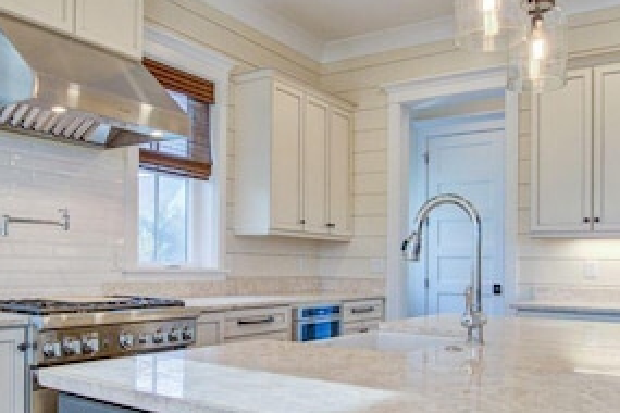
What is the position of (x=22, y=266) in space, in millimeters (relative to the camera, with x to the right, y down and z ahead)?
(-1364, 285, 3089)

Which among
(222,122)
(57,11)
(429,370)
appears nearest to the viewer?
(429,370)

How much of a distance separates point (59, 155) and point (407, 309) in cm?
339

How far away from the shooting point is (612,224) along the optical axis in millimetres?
4194

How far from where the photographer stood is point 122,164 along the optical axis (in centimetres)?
367

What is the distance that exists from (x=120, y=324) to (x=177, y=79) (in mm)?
1895

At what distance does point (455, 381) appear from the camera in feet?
4.50

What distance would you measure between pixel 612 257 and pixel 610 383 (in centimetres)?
331

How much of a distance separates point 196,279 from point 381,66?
230 centimetres

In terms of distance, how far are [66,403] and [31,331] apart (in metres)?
1.29

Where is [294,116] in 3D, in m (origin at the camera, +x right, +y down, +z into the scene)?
(-0.12, -0.61, 4.74)

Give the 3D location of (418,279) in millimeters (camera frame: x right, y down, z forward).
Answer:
(941, 658, 6018)

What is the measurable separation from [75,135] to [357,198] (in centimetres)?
259

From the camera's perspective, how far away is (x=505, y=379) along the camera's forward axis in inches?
55.9

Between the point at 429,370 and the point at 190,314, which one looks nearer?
the point at 429,370

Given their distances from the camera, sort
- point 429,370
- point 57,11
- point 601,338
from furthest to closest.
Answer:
point 57,11 → point 601,338 → point 429,370

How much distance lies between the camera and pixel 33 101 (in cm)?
257

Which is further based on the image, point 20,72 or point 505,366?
point 20,72

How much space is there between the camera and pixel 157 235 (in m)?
4.10

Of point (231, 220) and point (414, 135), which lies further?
point (414, 135)

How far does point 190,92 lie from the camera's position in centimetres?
427

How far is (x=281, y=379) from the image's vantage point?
1.32 meters

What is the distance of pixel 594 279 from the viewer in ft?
14.6
